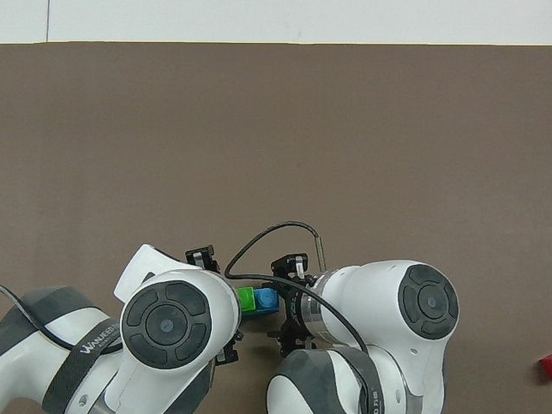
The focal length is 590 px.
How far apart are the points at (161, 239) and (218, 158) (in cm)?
14.9
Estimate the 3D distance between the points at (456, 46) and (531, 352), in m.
0.47
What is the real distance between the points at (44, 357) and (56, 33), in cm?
64.1
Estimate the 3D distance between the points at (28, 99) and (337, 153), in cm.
47.3
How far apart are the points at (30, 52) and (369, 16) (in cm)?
52.3
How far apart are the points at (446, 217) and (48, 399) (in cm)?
61.1
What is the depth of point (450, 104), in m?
0.89
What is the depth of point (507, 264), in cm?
86.5
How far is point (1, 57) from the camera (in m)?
0.90
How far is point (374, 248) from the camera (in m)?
0.87
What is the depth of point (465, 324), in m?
0.85
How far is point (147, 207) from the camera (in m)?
0.88
